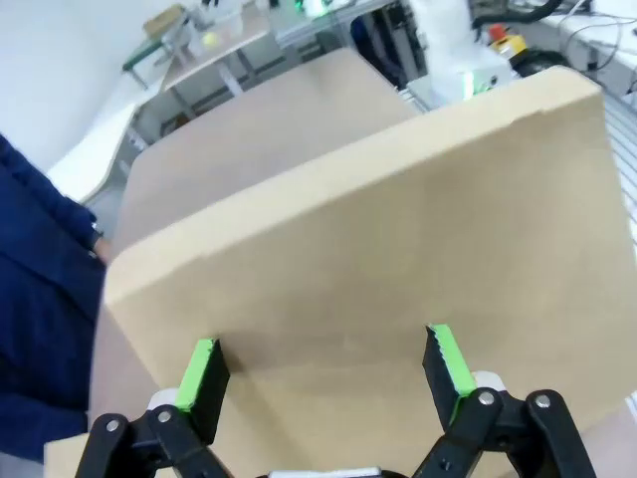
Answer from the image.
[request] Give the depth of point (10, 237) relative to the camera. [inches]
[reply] 15.8 in
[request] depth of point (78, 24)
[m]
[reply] 2.129 m
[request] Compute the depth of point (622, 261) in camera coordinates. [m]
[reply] 0.133 m
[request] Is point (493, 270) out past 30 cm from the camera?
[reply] no
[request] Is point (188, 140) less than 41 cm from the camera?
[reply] no
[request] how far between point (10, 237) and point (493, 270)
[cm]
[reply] 59.6 cm
